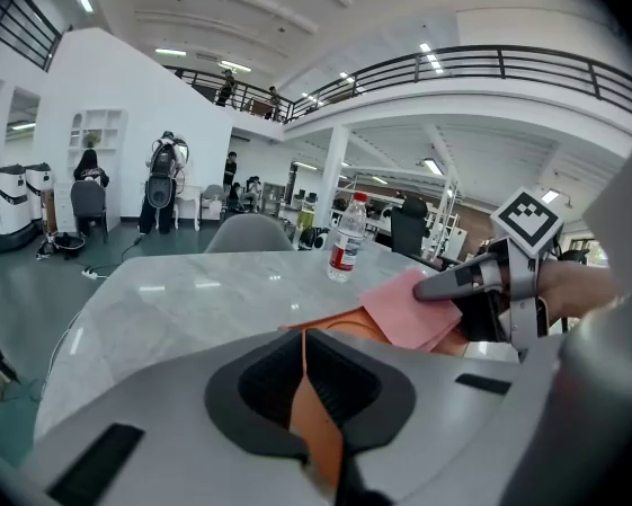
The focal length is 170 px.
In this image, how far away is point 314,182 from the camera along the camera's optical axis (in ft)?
16.907

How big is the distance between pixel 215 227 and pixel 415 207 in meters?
3.063

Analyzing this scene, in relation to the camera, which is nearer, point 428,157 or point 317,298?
point 317,298

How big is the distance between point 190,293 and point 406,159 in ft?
17.227

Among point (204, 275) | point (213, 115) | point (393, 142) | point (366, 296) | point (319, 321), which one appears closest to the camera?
point (319, 321)

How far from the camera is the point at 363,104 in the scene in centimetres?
221.0

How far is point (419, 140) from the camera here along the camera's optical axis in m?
2.739

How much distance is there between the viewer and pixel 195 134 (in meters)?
2.073

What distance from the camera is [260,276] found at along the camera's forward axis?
0.373 m

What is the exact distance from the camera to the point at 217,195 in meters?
2.512

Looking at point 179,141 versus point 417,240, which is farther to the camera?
point 179,141

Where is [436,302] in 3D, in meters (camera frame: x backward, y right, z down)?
(-0.190, 0.152, 0.063)

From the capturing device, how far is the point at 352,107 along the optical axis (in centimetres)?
239.2

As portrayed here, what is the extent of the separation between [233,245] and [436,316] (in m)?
0.639

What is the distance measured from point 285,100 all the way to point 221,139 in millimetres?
2768

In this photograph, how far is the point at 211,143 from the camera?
2.303 metres

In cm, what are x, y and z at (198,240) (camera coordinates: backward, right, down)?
(-210.6, -166.5, -16.9)

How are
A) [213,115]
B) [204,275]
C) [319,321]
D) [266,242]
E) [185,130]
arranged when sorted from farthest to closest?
[213,115], [185,130], [266,242], [204,275], [319,321]

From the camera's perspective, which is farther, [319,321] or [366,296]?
[366,296]

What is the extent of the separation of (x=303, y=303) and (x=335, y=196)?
3.298m

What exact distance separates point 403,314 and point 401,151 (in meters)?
4.709

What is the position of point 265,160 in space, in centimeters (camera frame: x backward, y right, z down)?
(-453.3, -147.9, -276.1)

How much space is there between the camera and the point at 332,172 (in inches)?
118.26
